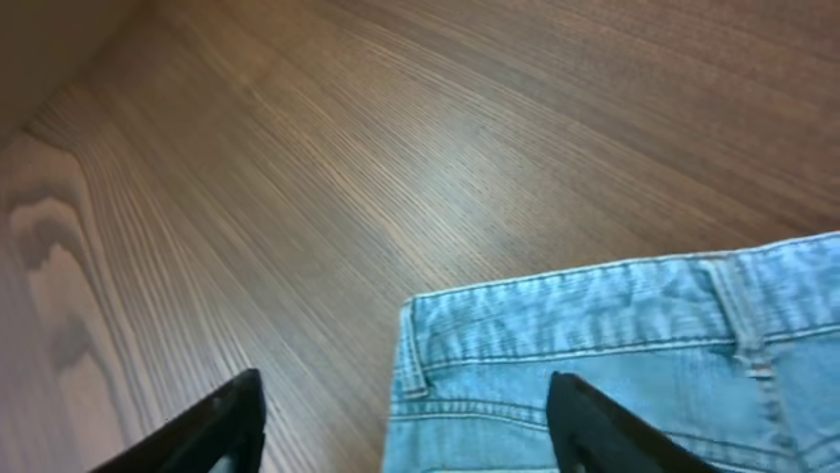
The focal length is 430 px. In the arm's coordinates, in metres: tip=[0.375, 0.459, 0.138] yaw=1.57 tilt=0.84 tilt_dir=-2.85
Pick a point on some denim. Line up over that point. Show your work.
Denim: at (698, 334)
Where the gripper would land: (495, 396)
Offset right in the picture ≈ 0.087 m
Offset up in the picture ≈ 0.023 m
Picture right, in the arm's axes = (cos(yaw), sin(yaw)) = (cos(1.57), sin(1.57)) = (0.001, 1.000)
Picture up, in the arm's axes = (-sin(yaw), cos(yaw)) = (-1.000, 0.001)
Move = offset right × picture right + offset up × picture up = 0.087 × (0.001, 1.000) + 0.023 × (-1.000, 0.001) = (-0.023, 0.087) m
Goal = tip + move = (0.375, 0.459) + (-0.023, 0.087) = (0.352, 0.546) m
Length of the move = √((-0.023)² + 0.087²) = 0.090 m
Lined up to begin with (within 0.02 m)? 0.090 ≥ 0.02, so no
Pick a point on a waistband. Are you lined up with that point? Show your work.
Waistband: at (660, 302)
Where the gripper would land: (495, 396)
Offset right in the picture ≈ 0.075 m
Offset up in the picture ≈ 0.037 m
Picture right, in the arm's axes = (cos(yaw), sin(yaw)) = (cos(1.57), sin(1.57)) = (0.001, 1.000)
Picture up, in the arm's axes = (-sin(yaw), cos(yaw)) = (-1.000, 0.001)
Move = offset right × picture right + offset up × picture up = 0.075 × (0.001, 1.000) + 0.037 × (-1.000, 0.001) = (-0.037, 0.075) m
Goal = tip + move = (0.375, 0.459) + (-0.037, 0.075) = (0.338, 0.534) m
Length of the move = √((-0.037)² + 0.075²) = 0.084 m
Lined up (within 0.02 m)? 0.084 ≥ 0.02, so no
